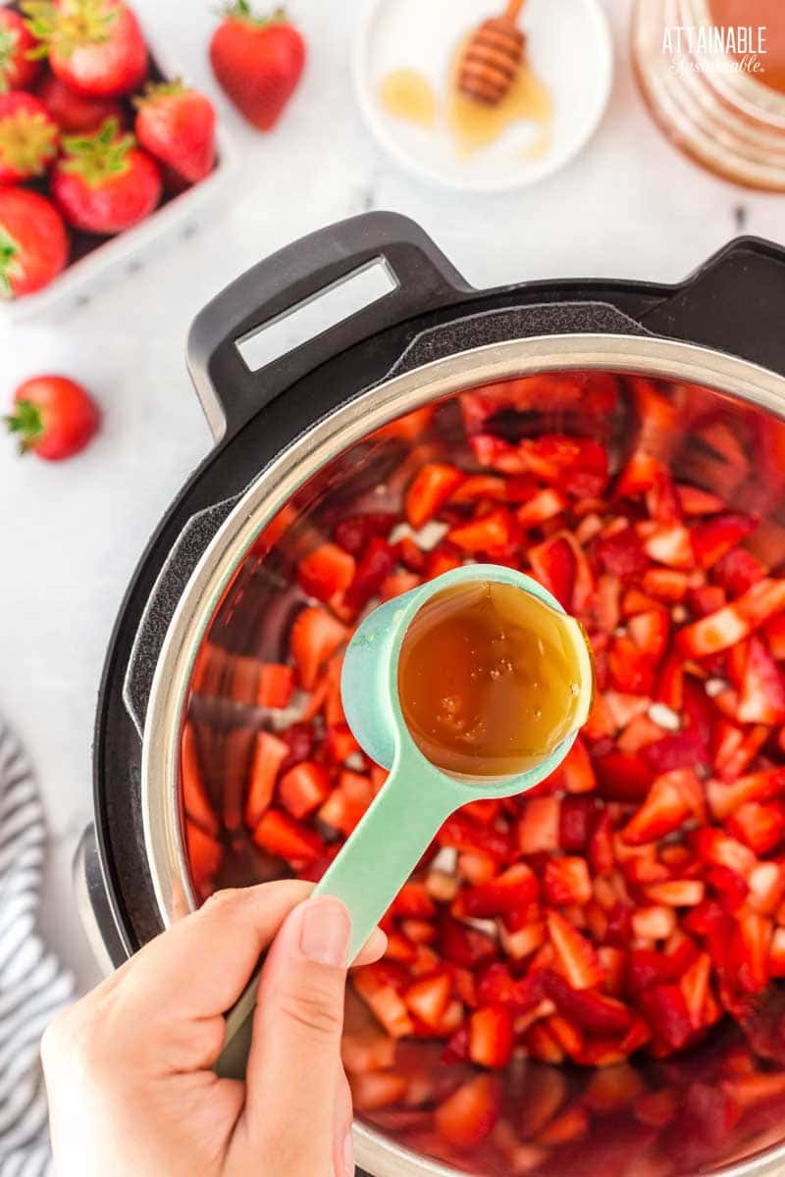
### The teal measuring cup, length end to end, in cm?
Measured end to end, the teal measuring cup is approximately 14.5 cm.

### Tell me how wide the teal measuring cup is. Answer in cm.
The real width of the teal measuring cup is roughly 4.8 cm.

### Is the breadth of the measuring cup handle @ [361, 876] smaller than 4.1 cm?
yes

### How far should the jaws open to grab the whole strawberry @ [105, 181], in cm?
The physical width of the whole strawberry @ [105, 181] comes out to 3.4 cm.

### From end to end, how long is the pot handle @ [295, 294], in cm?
Measured end to end, the pot handle @ [295, 294] is approximately 7.8 cm.

